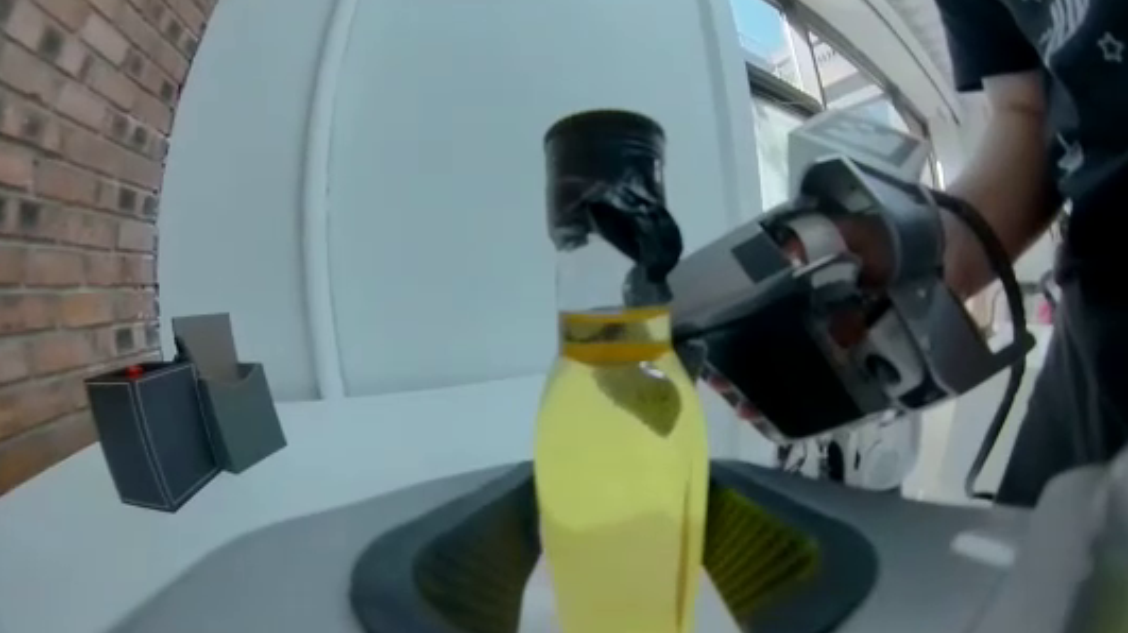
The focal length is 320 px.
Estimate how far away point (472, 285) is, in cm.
53.9
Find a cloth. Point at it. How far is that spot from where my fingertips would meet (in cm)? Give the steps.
Where the fingertips would meet: at (623, 451), depth ≈ 11.0 cm
Cloth: at (636, 221), depth ≈ 8.6 cm
Ahead = object depth - fingertip depth = 8.6 - 11.0 = -2.4 cm
Right of the fingertips ≈ 0.2 cm
Down from the fingertips ≈ -7.6 cm
Straight-line distance = √(ahead² + right² + down²) = √((-2.4)² + 0.2² + (-7.6)²) = 8.0 cm
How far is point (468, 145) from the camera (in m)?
0.518
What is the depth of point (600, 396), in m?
0.092
